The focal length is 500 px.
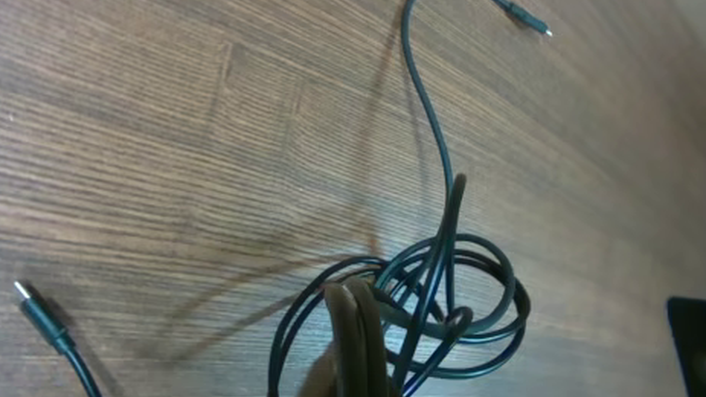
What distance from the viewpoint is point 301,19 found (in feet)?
0.779

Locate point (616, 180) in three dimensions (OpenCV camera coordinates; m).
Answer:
(0.243, -0.016, 0.446)

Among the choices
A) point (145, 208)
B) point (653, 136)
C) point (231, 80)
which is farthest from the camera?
point (653, 136)

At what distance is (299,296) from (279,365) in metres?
0.032

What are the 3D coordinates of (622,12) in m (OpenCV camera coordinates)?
(0.254, -0.174, 0.463)

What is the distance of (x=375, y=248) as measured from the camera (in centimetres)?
26.2

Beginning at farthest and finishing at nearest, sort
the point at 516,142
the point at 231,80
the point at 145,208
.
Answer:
the point at 516,142 > the point at 231,80 > the point at 145,208

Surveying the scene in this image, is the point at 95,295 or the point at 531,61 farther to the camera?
the point at 531,61

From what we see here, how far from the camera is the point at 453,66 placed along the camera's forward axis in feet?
1.004

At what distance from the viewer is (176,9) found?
7.91 inches

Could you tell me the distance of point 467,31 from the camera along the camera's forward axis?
0.316 m

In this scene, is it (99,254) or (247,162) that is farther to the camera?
(247,162)

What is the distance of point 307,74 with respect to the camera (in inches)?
9.39

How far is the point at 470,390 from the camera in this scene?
12.07 inches

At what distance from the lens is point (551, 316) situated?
0.369m

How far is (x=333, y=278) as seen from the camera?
0.798 ft

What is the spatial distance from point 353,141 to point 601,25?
30.7cm

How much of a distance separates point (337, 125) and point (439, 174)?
3.09 inches

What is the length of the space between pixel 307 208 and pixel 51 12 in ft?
0.403

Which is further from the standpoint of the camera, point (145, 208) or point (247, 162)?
point (247, 162)

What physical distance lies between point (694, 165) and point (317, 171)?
0.550 metres

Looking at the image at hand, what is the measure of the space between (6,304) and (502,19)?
12.62 inches

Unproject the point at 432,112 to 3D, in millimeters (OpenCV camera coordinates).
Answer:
(46, -50, 289)
